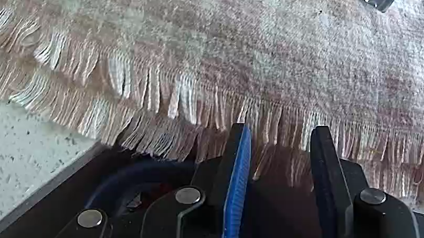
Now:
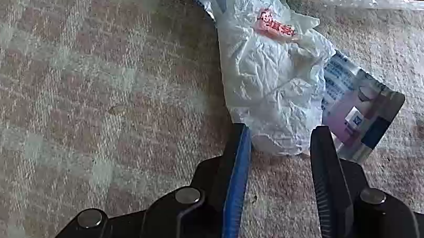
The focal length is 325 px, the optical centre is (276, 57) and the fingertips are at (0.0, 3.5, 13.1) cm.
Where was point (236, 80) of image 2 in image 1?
out of view
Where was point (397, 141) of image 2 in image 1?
[410, 7]
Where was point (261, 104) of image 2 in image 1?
out of view
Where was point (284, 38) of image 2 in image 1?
out of view
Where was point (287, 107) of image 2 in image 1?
out of view
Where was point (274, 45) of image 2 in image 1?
out of view
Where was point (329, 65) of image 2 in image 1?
out of view
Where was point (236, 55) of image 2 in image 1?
out of view
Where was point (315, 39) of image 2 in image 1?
out of view
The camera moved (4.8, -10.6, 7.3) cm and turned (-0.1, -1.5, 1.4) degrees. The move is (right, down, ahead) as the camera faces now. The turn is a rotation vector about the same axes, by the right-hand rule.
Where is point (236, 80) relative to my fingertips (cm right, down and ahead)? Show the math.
Match in image 1: out of view, so can't triangulate
Depth by eye ≈ 16.6 cm
Right of the camera = (x - centre x) × depth / focal length = (236 - 276) × 16.6 / 325 = -2.0 cm
Down from the camera = (y - centre y) × depth / focal length = (80 - 57) × 16.6 / 325 = 1.2 cm
From the fingertips = (right, down, depth) - fingertips = (-2.0, 1.2, 16.6) - (0.0, 3.5, 13.1) = (-2.0, -2.3, 3.5) cm
Is that point where the fingertips would close? no
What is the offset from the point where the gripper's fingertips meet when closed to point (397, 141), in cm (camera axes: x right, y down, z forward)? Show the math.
Match in image 1: (410, 7)
Lens distortion: too large to triangulate
Depth by eye ≈ 20.2 cm
Right of the camera ≈ 8.1 cm
Down from the camera ≈ 5.6 cm
From the fingertips = (right, down, depth) - fingertips = (8.1, 5.6, 20.2) - (0.0, 3.5, 13.1) = (8.1, 2.1, 7.1) cm
Is that point where the fingertips would close? no
